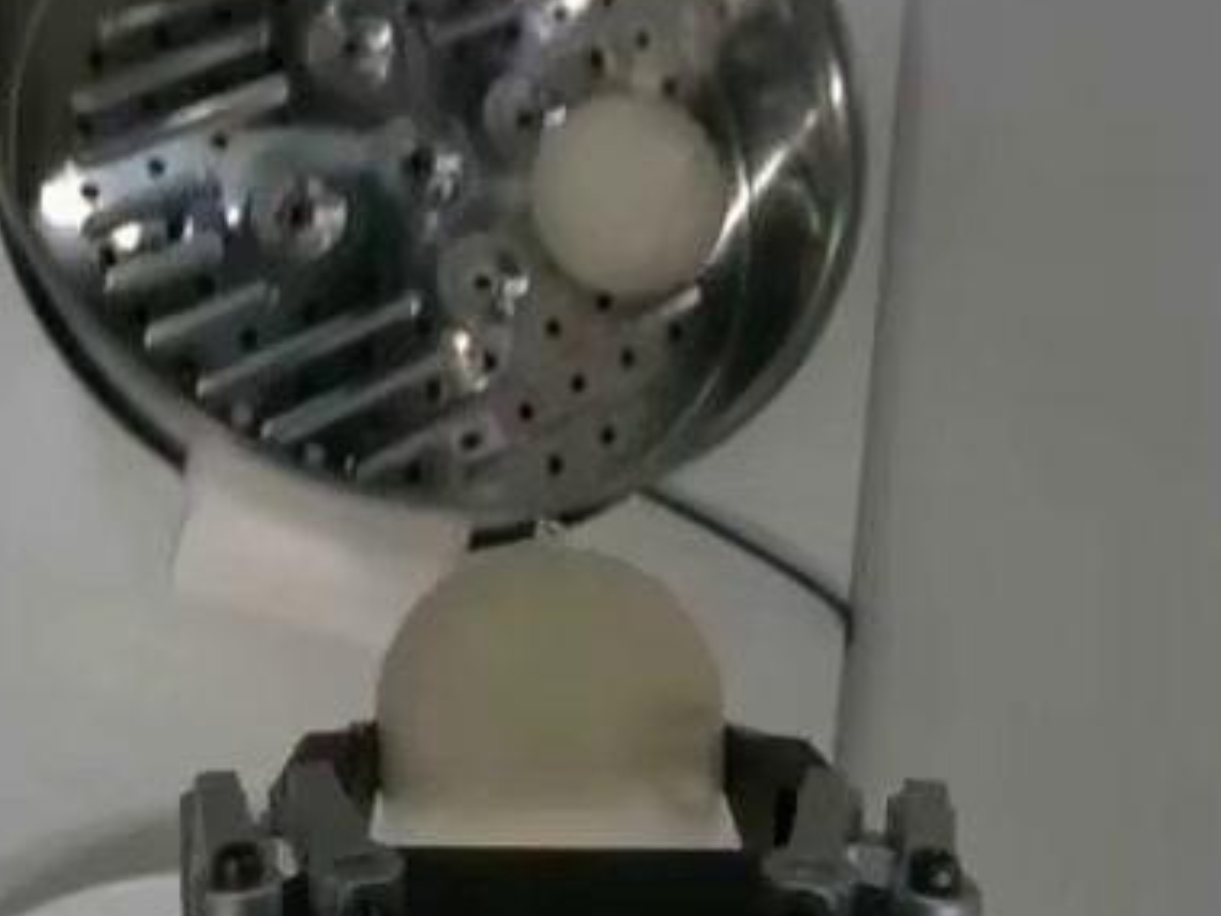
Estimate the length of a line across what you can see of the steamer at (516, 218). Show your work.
True span ≈ 26.6 cm
Edges: (1, 218), (859, 218)
Span in pixels = 859 − 1 = 858 px
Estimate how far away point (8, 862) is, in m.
0.44
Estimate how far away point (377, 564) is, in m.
0.31
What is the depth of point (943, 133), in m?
0.63
